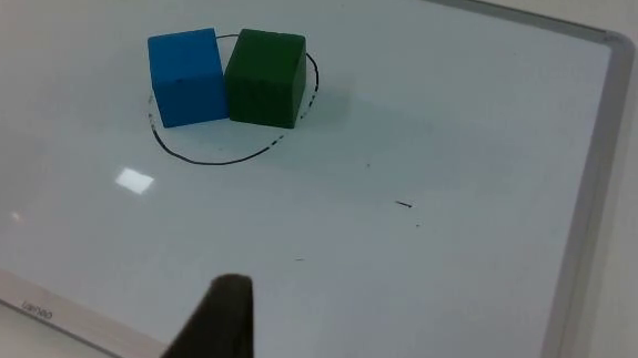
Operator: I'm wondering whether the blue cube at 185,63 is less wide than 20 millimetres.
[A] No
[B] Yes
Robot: A
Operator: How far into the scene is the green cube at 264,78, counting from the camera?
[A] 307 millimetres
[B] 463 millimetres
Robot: B
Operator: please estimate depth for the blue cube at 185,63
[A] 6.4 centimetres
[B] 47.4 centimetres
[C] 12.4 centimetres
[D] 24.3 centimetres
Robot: B
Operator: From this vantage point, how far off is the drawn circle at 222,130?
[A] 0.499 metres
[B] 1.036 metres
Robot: A
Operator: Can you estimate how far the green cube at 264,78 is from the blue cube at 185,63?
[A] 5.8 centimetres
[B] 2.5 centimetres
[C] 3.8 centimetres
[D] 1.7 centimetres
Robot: A
